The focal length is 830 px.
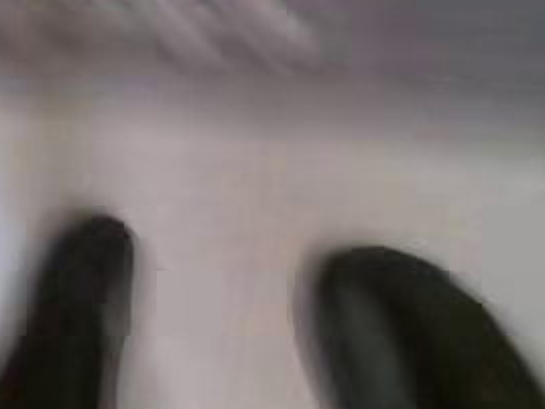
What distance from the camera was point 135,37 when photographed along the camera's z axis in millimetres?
621

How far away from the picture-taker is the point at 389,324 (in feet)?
0.26

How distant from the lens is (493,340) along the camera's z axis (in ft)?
0.24

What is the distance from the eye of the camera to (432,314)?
0.08m
